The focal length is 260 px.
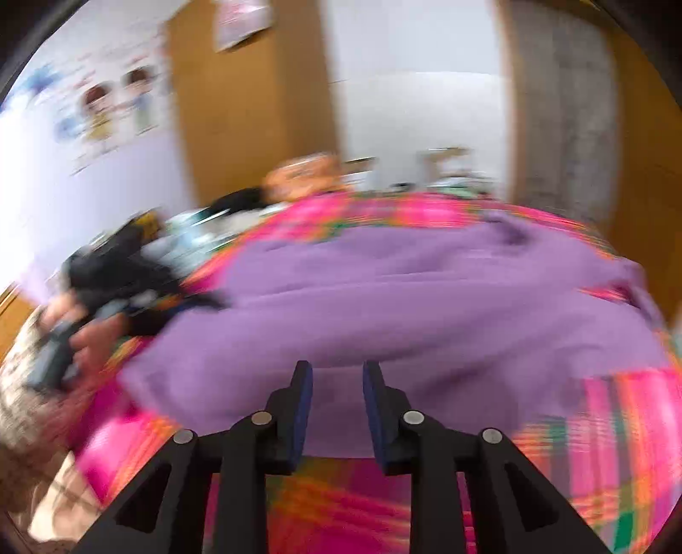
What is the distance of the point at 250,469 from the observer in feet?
0.183

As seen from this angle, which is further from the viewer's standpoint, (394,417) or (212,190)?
(212,190)

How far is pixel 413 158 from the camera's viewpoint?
50.00 inches

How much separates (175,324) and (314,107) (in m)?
1.273

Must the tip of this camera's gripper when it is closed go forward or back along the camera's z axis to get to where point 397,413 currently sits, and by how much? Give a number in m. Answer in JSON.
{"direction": "back", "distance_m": 0.047}

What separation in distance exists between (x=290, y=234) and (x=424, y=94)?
1.231 metres

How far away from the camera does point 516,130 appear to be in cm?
88.6

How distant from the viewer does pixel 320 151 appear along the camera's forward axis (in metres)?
1.184

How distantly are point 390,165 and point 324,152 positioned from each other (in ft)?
1.297

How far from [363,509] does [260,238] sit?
0.437 m

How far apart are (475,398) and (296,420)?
0.115 metres

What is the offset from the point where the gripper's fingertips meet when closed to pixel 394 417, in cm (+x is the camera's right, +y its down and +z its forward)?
(1.8, 0.3, -4.9)

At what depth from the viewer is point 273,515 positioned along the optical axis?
11.3cm

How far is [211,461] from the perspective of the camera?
0.062 m

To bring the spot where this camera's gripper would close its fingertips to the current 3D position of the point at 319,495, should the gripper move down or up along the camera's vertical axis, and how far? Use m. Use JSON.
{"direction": "down", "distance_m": 0.080}

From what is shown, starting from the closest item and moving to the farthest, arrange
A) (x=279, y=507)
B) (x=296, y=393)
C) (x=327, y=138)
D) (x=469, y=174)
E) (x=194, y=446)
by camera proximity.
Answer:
(x=194, y=446)
(x=296, y=393)
(x=279, y=507)
(x=469, y=174)
(x=327, y=138)

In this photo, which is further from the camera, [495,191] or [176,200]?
[176,200]

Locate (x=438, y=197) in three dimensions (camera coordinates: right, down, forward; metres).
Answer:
(0.233, -0.235, 0.545)

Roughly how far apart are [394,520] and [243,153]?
4.386 ft

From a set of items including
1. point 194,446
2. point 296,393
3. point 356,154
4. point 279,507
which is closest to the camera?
point 194,446

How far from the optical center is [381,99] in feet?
3.671

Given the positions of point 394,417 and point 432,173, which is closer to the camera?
point 394,417

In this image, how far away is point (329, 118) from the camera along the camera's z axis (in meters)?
1.183

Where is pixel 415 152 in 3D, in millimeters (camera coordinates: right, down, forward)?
(427, -810, 1244)

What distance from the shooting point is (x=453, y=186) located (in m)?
1.068

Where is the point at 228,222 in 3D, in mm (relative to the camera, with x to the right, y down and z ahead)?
(-373, -259, 804)

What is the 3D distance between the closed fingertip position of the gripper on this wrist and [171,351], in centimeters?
18.0
